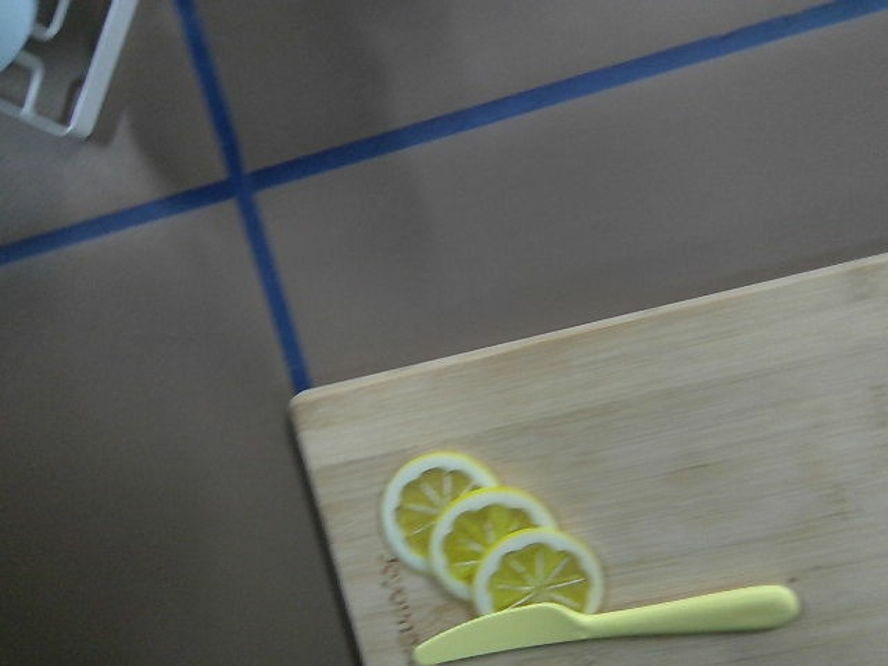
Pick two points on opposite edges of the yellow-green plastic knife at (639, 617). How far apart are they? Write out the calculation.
Physical span ~ 17.1 cm
Edge pixels: (427, 640), (798, 600)
Span in the image = sqrt((798 - 427)**2 + (640 - 600)**2) = 373 px
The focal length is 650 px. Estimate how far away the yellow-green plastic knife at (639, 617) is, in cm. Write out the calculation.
Distance from the camera = focal length * physical span / span in the image = 650 * 17.1 / 373 = 29.8 cm
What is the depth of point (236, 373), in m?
0.325
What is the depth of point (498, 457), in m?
0.301
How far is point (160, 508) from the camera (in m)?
0.336
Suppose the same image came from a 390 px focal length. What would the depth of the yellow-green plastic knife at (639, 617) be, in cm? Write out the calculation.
Distance from the camera = focal length * physical span / span in the image = 390 * 17.1 / 373 = 17.9 cm
